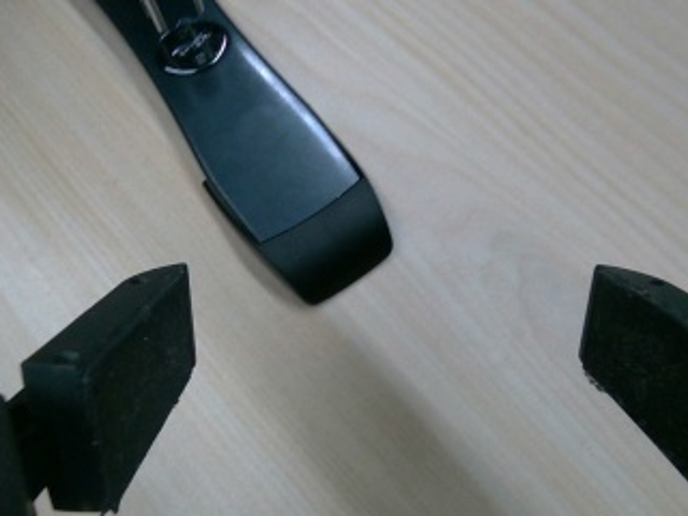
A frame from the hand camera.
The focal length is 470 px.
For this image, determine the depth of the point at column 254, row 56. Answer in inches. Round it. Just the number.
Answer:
7
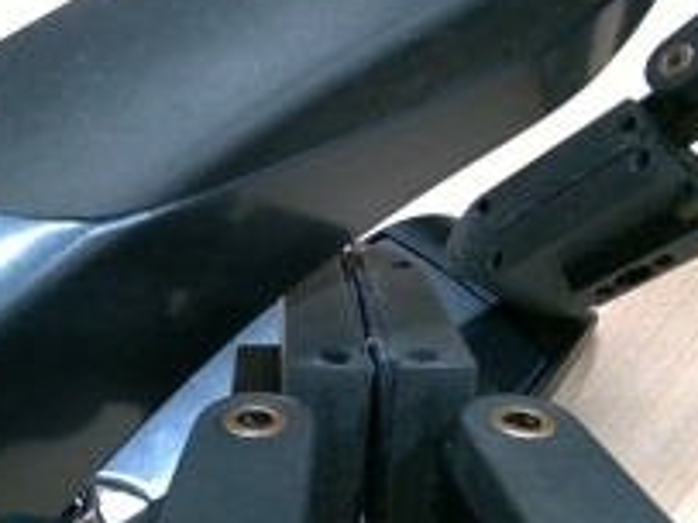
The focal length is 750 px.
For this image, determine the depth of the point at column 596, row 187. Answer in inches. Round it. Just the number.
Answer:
5
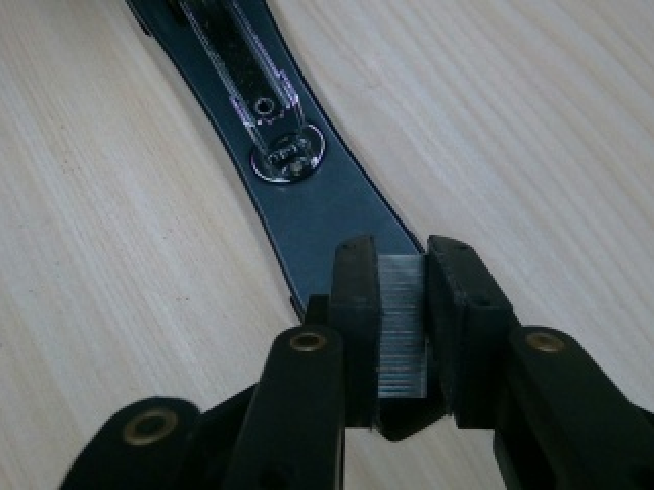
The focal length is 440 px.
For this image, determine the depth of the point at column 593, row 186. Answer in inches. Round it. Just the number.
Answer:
7
